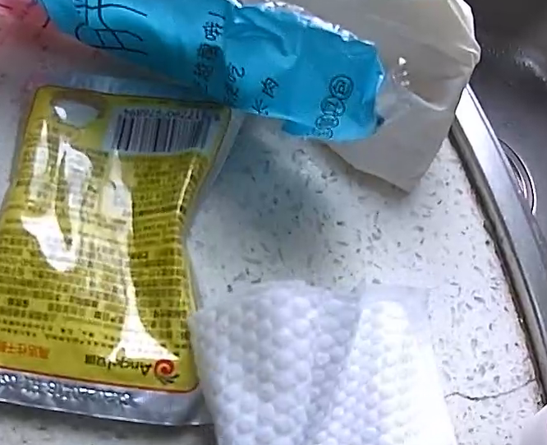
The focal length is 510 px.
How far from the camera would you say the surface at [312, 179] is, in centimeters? ~14.3cm
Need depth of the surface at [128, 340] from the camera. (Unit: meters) ~0.113m
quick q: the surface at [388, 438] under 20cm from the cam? yes
